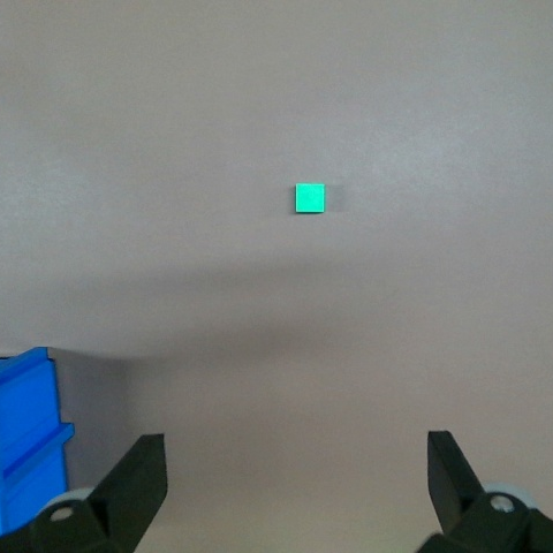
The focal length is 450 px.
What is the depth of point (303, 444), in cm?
64.9
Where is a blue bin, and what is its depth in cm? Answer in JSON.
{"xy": [2, 438], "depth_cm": 53.1}
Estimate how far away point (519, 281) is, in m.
0.60
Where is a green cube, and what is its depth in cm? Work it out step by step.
Pixel: (309, 197)
Edge pixels: (295, 198), (325, 198)
Size in the image = 325 - 295 = 30 px
Physical size: about 3.8 cm
Depth = focal length * physical size / size in the image = 450 * 3.8 / 30 = 57.0 cm
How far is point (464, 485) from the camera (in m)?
0.12
